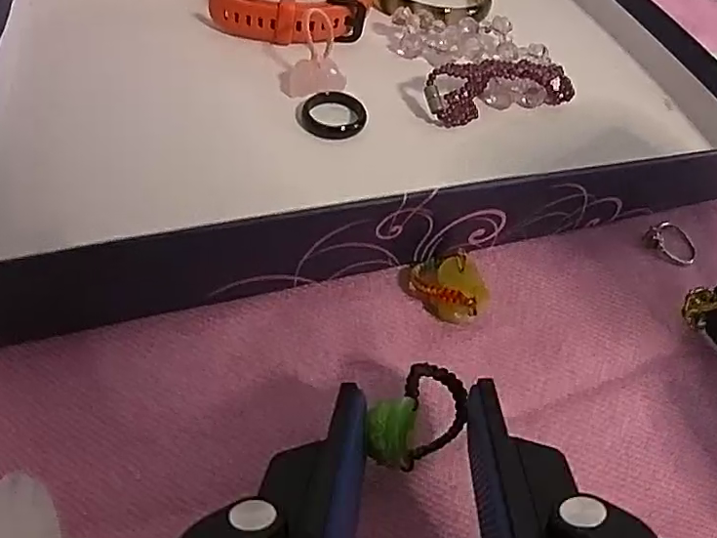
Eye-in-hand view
### Does dragging the navy tray at (x=214, y=292) leftward take it away from the middle of the image?
Yes

### If a loop walks image rows from top to bottom, which of the yellow pendant at (x=450, y=294) or the green bead pendant at (x=386, y=434) does it hit last?
The green bead pendant

### If the photo were rotated 90 degrees clockwise, which would be further right: the gold charm or the green bead pendant at (x=386, y=434)?
The gold charm

